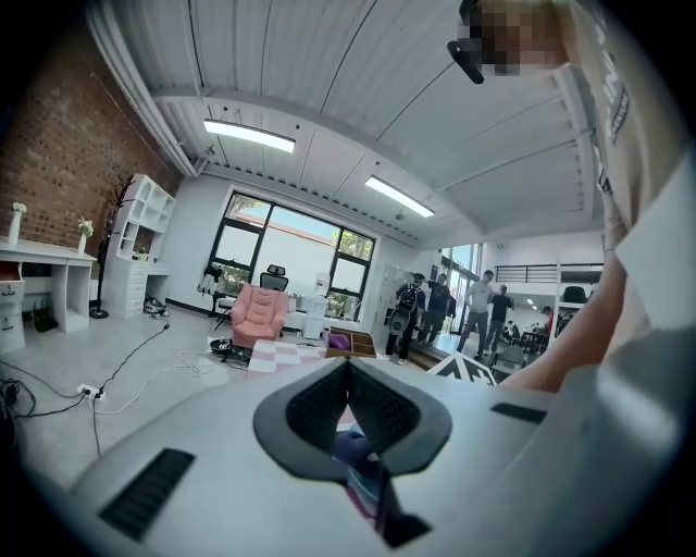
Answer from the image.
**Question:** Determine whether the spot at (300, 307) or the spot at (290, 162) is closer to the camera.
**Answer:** The spot at (290, 162).

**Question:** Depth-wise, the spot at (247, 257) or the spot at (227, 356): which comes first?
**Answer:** The spot at (227, 356).

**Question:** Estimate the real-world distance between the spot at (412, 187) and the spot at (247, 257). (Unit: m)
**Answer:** 3.39 meters.

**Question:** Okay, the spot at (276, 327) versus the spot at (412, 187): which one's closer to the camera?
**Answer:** The spot at (276, 327).

